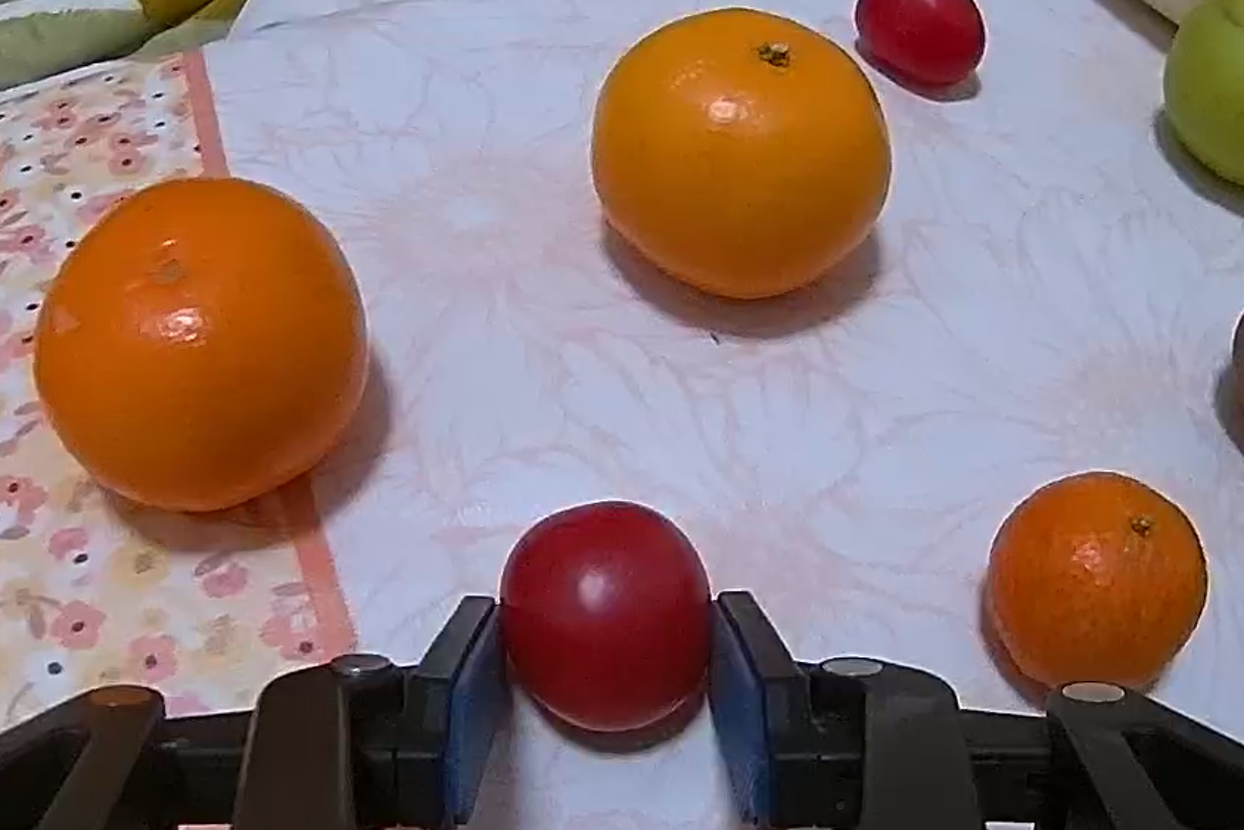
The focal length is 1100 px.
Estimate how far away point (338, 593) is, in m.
0.175
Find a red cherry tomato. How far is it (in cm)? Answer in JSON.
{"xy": [600, 596], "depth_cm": 14.2}
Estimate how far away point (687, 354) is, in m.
0.211
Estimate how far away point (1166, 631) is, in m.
0.150
